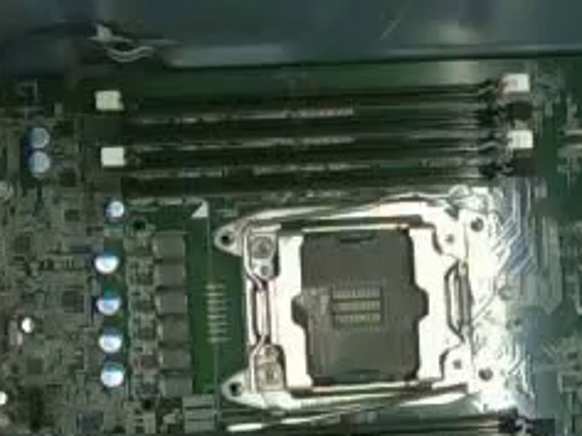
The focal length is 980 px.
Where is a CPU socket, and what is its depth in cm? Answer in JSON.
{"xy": [356, 294], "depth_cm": 36.0}
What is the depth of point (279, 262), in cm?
35.7
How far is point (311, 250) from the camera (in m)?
0.359
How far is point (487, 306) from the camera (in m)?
0.363
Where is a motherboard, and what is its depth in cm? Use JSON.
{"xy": [262, 336], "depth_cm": 35.7}
